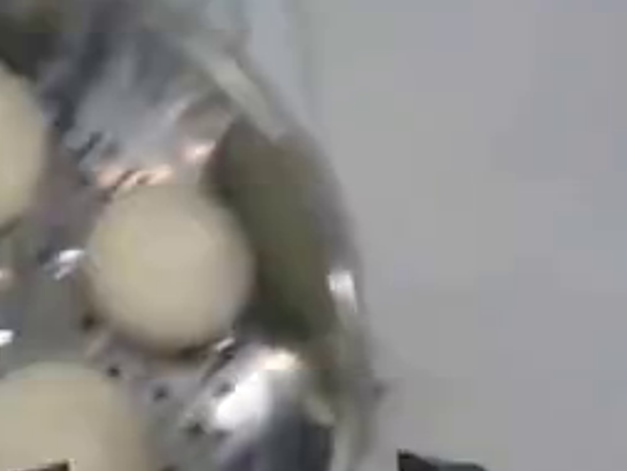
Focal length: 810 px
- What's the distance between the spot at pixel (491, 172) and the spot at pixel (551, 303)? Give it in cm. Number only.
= 9.6
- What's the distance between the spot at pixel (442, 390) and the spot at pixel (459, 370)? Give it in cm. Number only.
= 2.1
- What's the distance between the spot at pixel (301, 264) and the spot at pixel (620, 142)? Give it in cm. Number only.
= 21.2
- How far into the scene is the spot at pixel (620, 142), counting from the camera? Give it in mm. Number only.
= 462
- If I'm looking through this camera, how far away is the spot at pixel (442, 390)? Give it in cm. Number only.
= 55.4
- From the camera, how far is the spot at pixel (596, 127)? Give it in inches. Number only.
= 18.7
